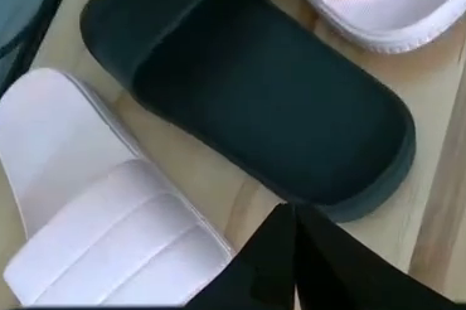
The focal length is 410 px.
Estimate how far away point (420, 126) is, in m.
0.216
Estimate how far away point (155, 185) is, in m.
0.206
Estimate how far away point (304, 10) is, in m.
0.261
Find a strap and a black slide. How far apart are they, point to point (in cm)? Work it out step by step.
Strap: at (142, 4), depth ≈ 23.2 cm
Black slide: at (221, 63), depth ≈ 23.6 cm
Offset in the image plane ≈ 5.5 cm
Depth offset = 23.6 - 23.2 = 0.4 cm
Straight-line distance = √(offset in the image plane² + depth offset²) = √(5.5² + 0.4²) = 5.5 cm
